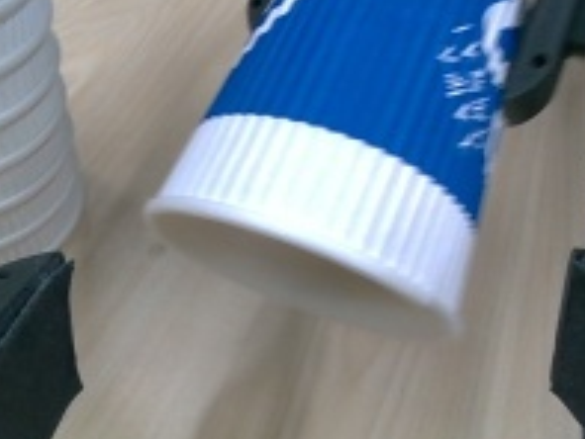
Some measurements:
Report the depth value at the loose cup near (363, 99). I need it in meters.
0.128 meters
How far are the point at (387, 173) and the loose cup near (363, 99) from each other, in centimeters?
1.6 centimeters
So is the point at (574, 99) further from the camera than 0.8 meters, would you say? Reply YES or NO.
NO
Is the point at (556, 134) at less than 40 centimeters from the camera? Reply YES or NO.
YES
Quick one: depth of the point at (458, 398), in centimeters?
20.4 centimeters
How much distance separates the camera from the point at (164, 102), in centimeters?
28.9 centimeters
